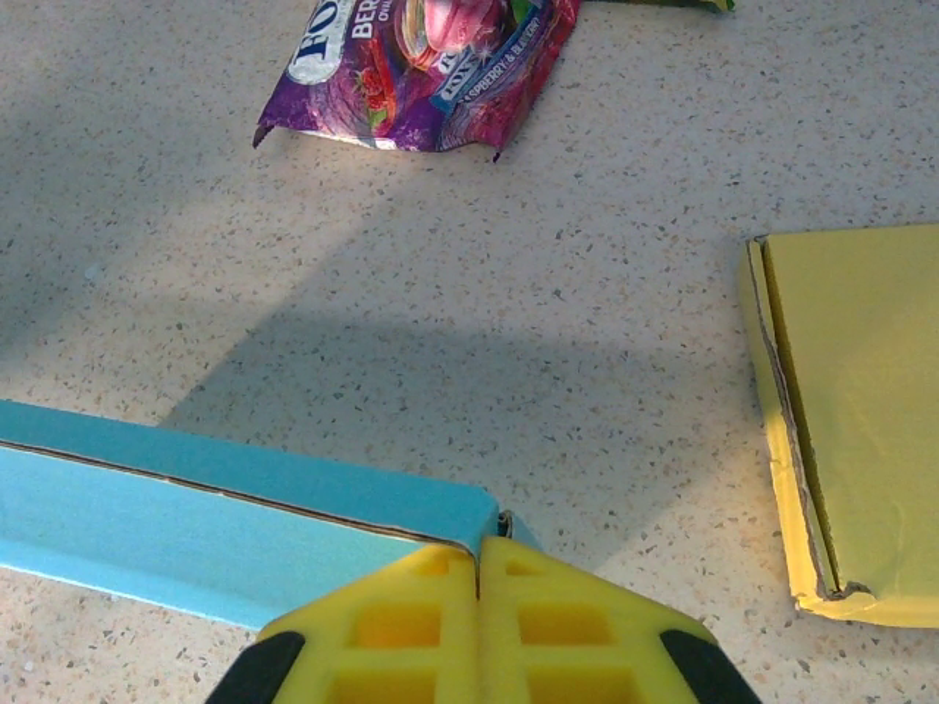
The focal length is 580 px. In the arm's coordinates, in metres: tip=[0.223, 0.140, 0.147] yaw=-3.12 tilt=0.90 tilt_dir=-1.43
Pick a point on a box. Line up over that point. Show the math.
Box: pixel (839, 304)
Going straight down, the gripper lands at: (532, 599)
Offset right in the image ≈ 0.119 m
Offset up in the image ≈ 0.097 m
Image right, in the arm's axes = (cos(yaw), sin(yaw)) = (cos(-3.12), sin(-3.12)) = (-1.000, -0.022)
Image up, in the arm's axes = (-sin(yaw), cos(yaw)) = (0.022, -1.000)
Move = offset right × image right + offset up × image up = 0.119 × (-1.000, -0.022) + 0.097 × (0.022, -1.000) = (-0.117, -0.100) m
Target = tip + move = (0.223, 0.140) + (-0.117, -0.100) = (0.106, 0.040) m
Distance to move = √((-0.117)² + (-0.100)²) = 0.154 m
Lined up to begin with (within 0.02 m)? 0.154 ≥ 0.02, so no
